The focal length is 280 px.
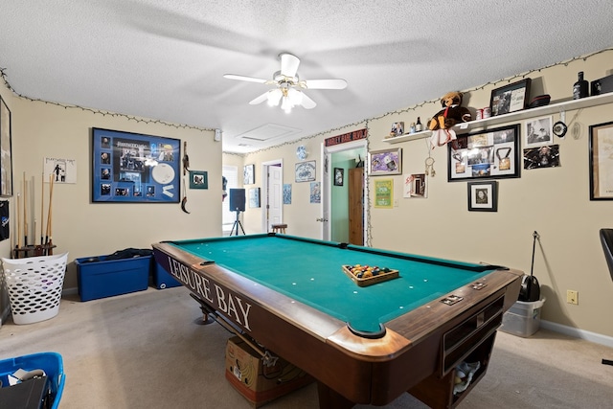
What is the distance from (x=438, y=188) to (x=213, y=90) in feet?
8.43

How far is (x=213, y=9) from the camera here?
1.59 m

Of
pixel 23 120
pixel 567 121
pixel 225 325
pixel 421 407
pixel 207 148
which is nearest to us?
pixel 421 407

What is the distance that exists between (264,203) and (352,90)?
361 centimetres

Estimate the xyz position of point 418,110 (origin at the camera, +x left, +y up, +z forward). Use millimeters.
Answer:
(-1277, 1074, 3146)

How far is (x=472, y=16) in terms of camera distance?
1.66 m

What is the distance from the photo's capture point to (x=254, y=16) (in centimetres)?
165

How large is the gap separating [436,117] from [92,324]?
3.80m

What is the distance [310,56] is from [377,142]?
181 cm

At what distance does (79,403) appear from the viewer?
150 centimetres

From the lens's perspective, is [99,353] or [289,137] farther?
[289,137]

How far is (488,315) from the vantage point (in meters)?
1.27

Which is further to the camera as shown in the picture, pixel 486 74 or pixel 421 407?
pixel 486 74

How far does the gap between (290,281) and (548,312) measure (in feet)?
7.82

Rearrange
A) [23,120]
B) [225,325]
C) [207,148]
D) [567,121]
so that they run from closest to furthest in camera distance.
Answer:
[225,325]
[567,121]
[23,120]
[207,148]

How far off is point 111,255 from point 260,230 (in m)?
3.08

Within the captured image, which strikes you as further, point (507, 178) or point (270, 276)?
point (507, 178)

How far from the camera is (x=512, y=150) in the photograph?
2475mm

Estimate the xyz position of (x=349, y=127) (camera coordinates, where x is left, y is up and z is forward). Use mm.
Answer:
(-623, 1120, 4020)

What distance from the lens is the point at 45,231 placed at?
3109 mm

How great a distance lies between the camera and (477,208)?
2699 millimetres

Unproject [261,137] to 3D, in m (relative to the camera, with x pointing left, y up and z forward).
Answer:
(0.79, 1.16, 4.77)

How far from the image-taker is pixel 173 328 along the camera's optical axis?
2393 millimetres
